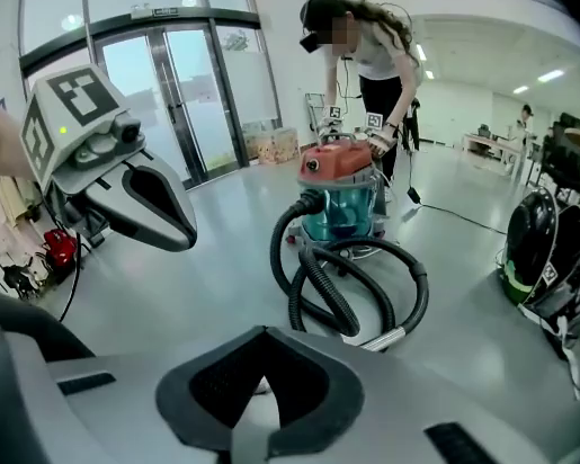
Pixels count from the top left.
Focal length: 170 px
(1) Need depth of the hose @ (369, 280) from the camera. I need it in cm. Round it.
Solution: Depth: 55 cm.
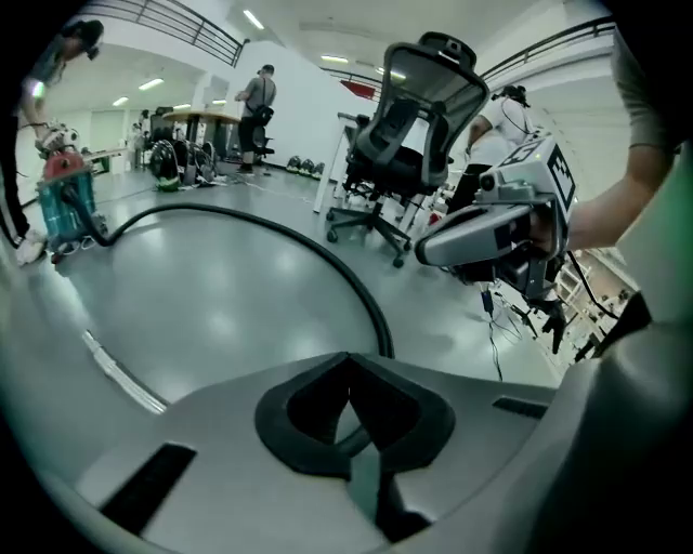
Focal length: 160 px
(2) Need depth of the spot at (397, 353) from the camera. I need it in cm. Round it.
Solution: Depth: 45 cm.
